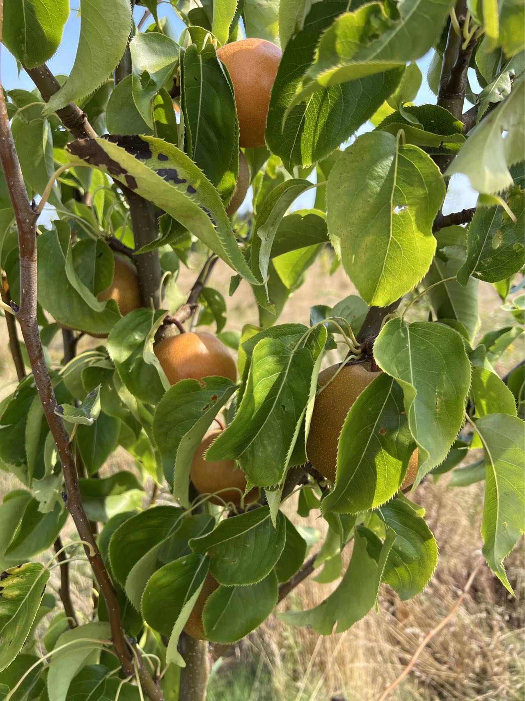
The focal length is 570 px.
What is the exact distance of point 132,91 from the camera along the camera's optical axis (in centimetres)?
42

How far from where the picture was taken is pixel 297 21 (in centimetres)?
34

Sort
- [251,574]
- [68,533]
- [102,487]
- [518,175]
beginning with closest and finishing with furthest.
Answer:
[518,175] < [251,574] < [102,487] < [68,533]

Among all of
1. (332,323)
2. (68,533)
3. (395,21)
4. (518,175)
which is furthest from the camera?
(68,533)

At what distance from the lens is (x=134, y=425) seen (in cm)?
70

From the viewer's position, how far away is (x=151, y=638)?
2.55ft

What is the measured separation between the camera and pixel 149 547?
579 mm

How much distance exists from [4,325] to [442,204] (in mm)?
4251

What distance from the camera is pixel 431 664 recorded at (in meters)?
1.77

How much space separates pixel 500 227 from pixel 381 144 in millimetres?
123

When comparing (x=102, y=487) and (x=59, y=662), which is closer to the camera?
(x=59, y=662)

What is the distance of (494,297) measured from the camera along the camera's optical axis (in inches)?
164

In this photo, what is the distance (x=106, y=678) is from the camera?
58 cm

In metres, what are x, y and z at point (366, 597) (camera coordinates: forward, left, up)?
(0.51, -0.09, -0.22)

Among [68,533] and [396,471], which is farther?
[68,533]

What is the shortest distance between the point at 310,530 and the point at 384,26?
2.64 ft

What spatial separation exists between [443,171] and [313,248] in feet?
0.76

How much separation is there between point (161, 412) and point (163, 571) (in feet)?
0.48

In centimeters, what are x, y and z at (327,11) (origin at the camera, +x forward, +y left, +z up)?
(33, -4, 20)

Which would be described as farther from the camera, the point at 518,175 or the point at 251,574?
the point at 251,574

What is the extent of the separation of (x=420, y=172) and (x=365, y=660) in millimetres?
1796

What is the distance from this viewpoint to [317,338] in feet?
1.47

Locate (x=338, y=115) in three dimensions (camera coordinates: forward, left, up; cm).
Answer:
(38, -5, 16)
